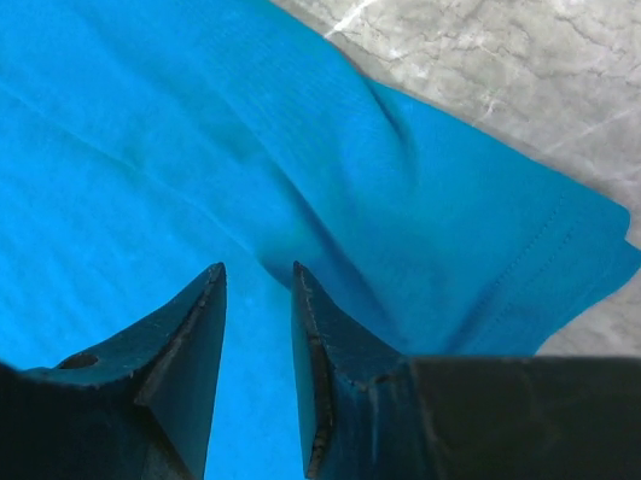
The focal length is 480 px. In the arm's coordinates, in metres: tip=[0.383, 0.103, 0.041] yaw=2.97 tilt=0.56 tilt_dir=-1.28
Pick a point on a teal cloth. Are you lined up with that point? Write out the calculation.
Teal cloth: at (108, 122)
Where the gripper would land: (273, 250)
Gap right in the picture ≈ -0.062 m
Gap up in the picture ≈ 0.042 m
Picture right, in the arm's axes = (cos(yaw), sin(yaw)) = (cos(2.97), sin(2.97)) = (-0.985, 0.171)
Picture up, in the arm's axes = (-sin(yaw), cos(yaw)) = (-0.171, -0.985)
Move = gap right × picture right + gap up × picture up = -0.062 × (-0.985, 0.171) + 0.042 × (-0.171, -0.985) = (0.054, -0.052) m
New position = tip + move = (0.383, 0.103) + (0.054, -0.052) = (0.437, 0.051) m
Distance to move = √(0.054² + (-0.052)²) = 0.075 m
Lined up (within 0.02 m)? 0.075 ≥ 0.02, so no
